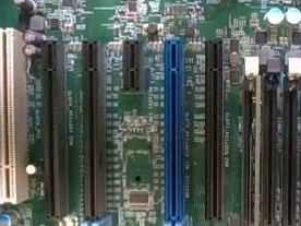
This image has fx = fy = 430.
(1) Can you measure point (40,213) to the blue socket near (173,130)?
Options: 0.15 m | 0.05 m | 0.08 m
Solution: 0.08 m
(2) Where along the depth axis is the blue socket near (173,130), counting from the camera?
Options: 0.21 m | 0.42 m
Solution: 0.21 m
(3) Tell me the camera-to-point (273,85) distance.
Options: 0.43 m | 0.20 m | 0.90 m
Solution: 0.20 m
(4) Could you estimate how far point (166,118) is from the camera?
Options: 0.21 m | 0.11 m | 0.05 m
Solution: 0.21 m
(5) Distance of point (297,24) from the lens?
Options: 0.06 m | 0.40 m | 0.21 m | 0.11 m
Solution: 0.21 m
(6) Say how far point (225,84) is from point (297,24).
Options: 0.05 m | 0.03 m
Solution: 0.05 m
